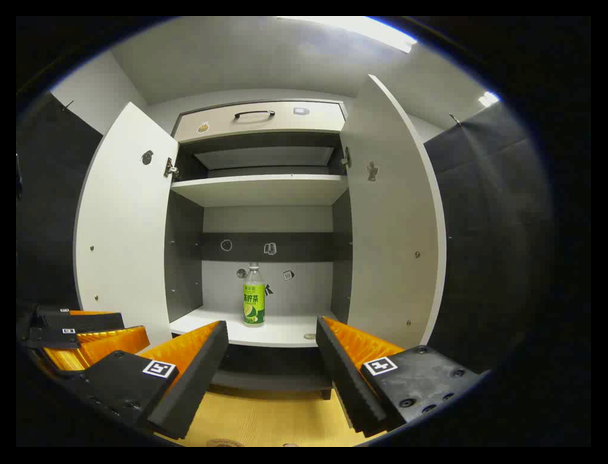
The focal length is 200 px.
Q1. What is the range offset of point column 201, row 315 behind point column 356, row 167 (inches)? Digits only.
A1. 4.5

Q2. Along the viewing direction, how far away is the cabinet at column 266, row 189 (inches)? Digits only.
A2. 20.6

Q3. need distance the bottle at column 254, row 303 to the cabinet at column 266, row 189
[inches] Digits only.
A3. 14.4

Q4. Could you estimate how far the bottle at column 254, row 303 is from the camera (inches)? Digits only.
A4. 19.0

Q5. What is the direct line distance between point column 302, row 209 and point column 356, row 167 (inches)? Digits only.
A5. 14.4

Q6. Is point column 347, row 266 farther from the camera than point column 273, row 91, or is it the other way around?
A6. point column 273, row 91

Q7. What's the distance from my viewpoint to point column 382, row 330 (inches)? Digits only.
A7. 10.4

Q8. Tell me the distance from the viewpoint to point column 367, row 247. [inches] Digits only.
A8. 14.4

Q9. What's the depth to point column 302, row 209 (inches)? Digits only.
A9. 28.8

